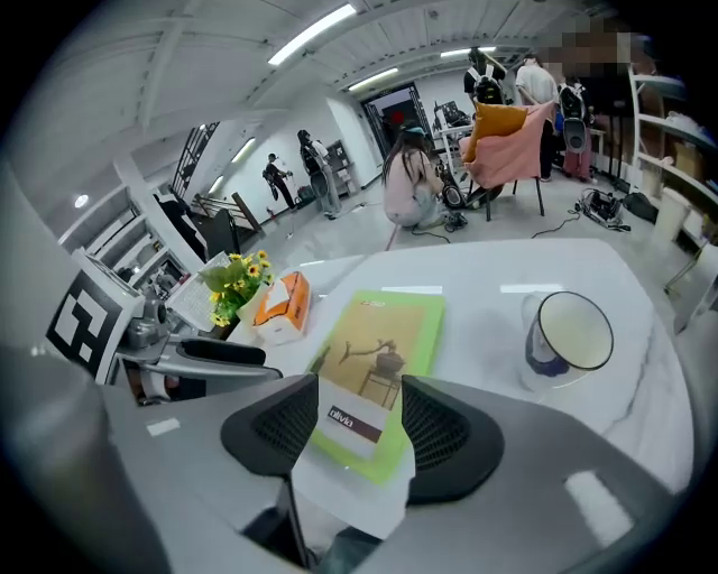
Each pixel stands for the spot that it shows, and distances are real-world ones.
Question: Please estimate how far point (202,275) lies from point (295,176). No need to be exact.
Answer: 497 cm

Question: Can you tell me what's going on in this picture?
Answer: A gripper is held over a white table with a book, a mug, an orange packet and yellow flowers, while several people stand or crouch in the room behind it.

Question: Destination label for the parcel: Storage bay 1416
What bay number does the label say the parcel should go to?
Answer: Bay 1416

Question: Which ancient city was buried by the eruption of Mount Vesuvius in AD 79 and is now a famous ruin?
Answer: Pompeii was buried by that eruption.

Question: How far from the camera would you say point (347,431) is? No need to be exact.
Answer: 16 cm

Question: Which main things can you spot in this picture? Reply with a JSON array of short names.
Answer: ["book", "mug", "orange and white packet", "yellow flowers", "white table", "chair", "people", "shelves", "gripper"]

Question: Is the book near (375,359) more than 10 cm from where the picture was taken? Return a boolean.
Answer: true

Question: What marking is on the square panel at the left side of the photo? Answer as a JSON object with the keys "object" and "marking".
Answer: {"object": "square panel", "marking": "blocky black and white marker pattern"}

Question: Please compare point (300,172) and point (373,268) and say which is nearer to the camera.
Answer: point (373,268)

